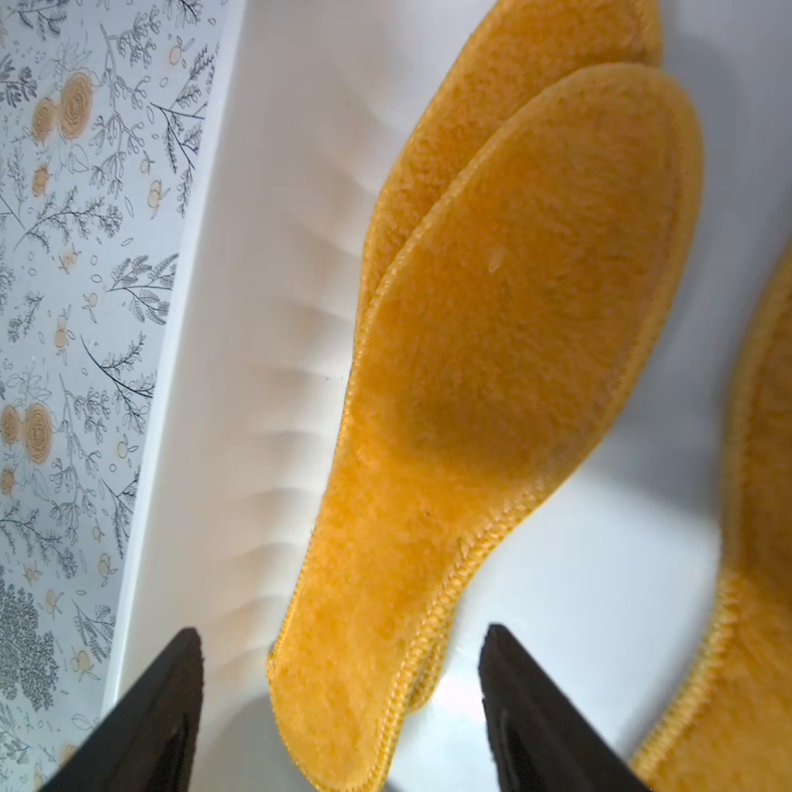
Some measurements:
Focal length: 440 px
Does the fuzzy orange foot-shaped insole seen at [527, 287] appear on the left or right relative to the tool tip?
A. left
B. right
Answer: B.
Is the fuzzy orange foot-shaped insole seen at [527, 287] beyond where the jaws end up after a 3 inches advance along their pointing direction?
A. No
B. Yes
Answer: A.
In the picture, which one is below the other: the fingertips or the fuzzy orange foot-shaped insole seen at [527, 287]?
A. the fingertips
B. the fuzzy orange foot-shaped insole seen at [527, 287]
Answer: A.
